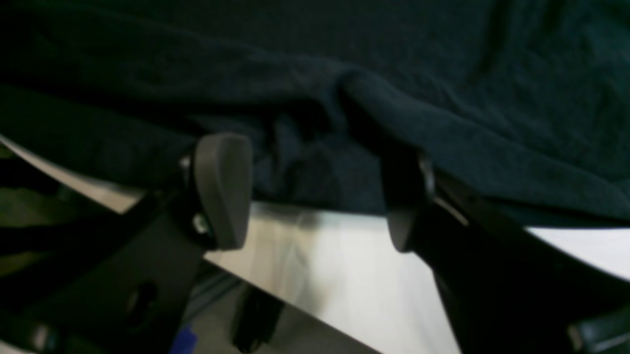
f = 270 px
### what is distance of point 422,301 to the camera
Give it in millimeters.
approx. 145mm

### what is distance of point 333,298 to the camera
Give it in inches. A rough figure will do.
approx. 6in

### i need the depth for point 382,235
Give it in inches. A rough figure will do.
approx. 6in

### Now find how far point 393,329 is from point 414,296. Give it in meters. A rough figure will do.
approx. 0.02m

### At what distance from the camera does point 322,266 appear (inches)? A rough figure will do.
approx. 6in

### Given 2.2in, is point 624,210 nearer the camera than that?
no

